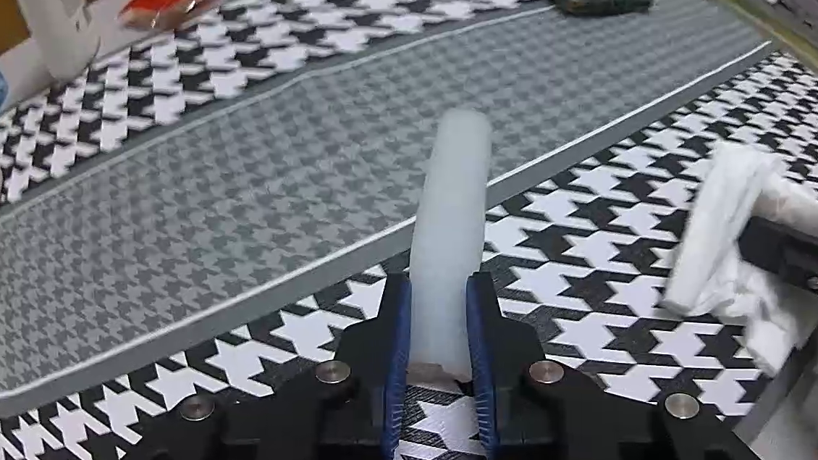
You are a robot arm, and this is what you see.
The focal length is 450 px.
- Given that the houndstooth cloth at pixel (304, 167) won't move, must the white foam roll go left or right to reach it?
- left
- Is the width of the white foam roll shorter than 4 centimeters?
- yes
